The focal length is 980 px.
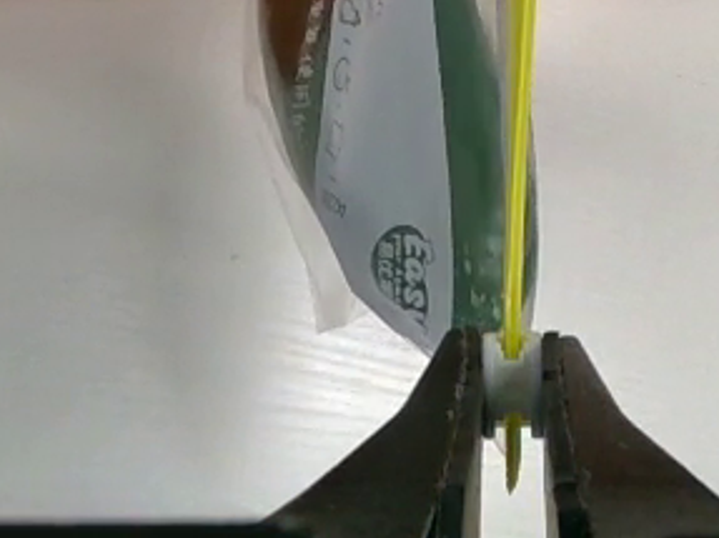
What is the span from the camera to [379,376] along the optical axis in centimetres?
34.8

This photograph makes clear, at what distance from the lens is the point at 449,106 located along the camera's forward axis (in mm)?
161

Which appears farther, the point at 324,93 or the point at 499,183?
the point at 324,93

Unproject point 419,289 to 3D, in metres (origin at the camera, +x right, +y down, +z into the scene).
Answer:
(0.011, 0.003, 0.170)

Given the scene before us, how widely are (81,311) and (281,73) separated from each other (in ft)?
0.49

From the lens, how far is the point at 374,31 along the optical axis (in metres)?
0.17

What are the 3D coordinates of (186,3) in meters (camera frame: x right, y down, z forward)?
(-0.060, -0.095, 0.359)

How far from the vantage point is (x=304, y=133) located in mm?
197

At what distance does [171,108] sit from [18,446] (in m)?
0.12

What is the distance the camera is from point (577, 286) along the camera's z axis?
374mm

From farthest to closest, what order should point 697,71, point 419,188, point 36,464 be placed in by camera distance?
point 697,71 → point 36,464 → point 419,188

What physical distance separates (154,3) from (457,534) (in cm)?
30.4

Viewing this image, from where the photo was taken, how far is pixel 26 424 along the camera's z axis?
31.9cm

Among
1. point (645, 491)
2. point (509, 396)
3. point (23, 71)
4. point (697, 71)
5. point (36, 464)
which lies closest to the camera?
point (645, 491)

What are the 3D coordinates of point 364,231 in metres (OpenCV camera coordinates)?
(0.001, -0.007, 0.181)

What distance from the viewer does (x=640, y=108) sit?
39.8 cm

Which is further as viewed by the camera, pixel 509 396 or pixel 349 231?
pixel 349 231

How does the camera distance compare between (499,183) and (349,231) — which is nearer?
(499,183)

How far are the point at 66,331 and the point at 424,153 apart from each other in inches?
7.64

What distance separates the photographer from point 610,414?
10.8 centimetres

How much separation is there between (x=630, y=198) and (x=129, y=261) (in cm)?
19.3

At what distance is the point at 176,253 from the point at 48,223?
40 mm

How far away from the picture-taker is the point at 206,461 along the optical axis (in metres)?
0.33
